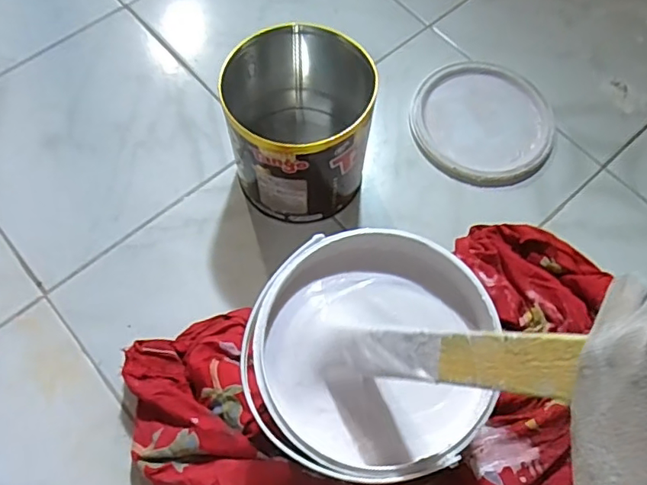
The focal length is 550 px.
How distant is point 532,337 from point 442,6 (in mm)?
668

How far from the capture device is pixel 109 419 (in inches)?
21.50

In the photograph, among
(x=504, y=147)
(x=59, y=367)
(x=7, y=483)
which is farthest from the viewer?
(x=504, y=147)

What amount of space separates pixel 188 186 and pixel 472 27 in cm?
46.3

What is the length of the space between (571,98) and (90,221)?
629 millimetres

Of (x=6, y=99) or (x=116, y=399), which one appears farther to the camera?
(x=6, y=99)

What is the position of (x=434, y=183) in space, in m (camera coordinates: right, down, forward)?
(0.135, -0.072, 0.672)

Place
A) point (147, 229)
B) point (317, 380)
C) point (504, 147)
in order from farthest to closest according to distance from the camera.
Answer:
point (504, 147) > point (147, 229) > point (317, 380)

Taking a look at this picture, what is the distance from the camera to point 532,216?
2.139ft

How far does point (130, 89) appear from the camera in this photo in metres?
0.72

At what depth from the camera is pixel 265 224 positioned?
2.104 feet

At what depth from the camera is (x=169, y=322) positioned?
59.4 cm

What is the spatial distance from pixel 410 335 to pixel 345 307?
100 millimetres

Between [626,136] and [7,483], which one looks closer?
[7,483]

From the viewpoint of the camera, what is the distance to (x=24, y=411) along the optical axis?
55.2cm

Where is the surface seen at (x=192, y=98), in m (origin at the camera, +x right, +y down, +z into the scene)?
(-0.169, -0.186, 0.713)

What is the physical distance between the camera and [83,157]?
2.197 feet

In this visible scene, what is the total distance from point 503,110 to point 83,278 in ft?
1.81

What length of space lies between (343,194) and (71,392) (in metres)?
0.35

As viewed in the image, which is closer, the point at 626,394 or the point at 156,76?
the point at 626,394

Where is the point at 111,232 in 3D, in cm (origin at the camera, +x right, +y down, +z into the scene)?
(-24.2, -1.1, 62.8)

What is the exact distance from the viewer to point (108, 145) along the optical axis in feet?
2.23

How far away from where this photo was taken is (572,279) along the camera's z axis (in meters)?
0.57
